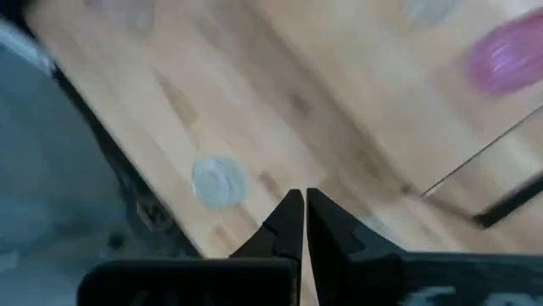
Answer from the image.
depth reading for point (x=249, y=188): 39.5 centimeters
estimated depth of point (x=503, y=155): 33.7 centimeters
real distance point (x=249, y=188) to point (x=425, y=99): 25.1 centimeters
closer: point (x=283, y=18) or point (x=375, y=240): Point (x=375, y=240)
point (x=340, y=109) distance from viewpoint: 37.4 centimeters
